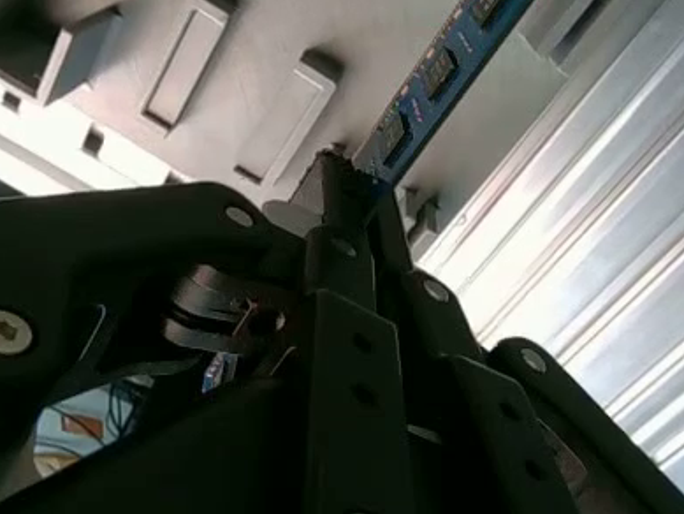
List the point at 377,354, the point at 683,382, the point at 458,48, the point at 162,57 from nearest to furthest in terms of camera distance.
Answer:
the point at 377,354 < the point at 458,48 < the point at 162,57 < the point at 683,382

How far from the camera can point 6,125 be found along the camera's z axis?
12.00 inches

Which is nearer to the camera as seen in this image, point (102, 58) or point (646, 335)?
point (102, 58)

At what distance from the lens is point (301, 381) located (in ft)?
0.29

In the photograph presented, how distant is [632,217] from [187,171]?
0.19 metres

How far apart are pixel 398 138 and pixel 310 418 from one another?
0.09 meters

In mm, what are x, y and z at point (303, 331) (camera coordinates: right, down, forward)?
(-5, 10, 97)

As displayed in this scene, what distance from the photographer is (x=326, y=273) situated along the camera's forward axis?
11.5 cm

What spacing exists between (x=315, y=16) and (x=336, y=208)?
14.7 centimetres

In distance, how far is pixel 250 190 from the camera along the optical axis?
293 mm

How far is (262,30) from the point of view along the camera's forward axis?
0.27 m

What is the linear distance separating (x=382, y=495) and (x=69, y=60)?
22.3 centimetres

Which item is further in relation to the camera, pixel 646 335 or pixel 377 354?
pixel 646 335

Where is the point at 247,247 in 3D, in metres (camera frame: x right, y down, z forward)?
(-0.016, -0.002, 0.115)

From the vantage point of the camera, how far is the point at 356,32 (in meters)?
0.27

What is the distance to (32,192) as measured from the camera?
32.1 centimetres

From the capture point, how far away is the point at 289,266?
123 millimetres

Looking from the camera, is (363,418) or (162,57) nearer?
(363,418)

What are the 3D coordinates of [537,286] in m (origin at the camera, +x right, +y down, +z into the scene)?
(0.087, 0.013, 0.318)

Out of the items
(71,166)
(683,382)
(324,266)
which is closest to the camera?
(324,266)

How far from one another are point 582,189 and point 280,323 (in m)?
0.21

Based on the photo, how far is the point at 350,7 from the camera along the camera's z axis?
261 millimetres

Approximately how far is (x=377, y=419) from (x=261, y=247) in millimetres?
45
